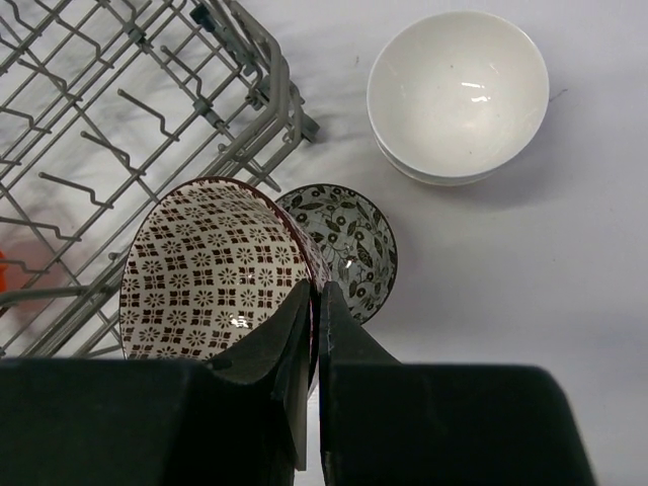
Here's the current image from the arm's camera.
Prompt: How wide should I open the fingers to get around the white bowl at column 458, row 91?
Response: Somewhere near 0.120 m.

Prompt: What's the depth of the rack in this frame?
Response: Estimated at 0.404 m.

